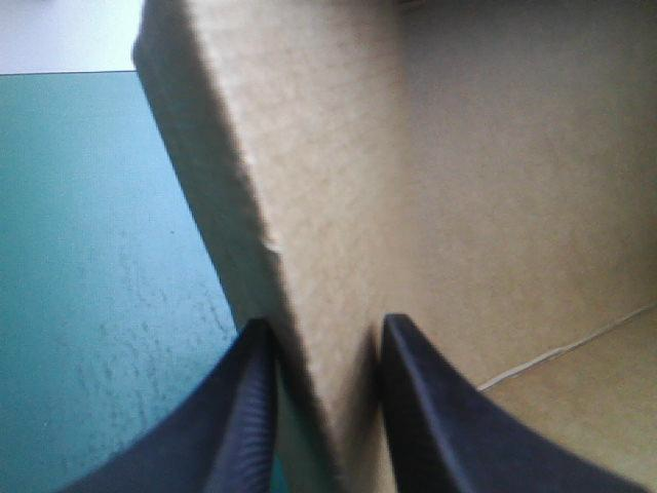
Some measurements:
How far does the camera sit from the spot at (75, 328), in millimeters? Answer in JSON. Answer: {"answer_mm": 343}
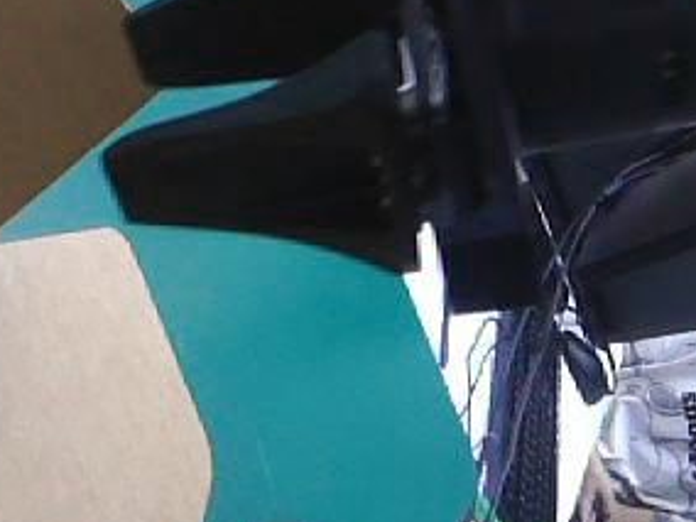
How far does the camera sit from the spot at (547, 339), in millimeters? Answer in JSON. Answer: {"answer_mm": 1489}
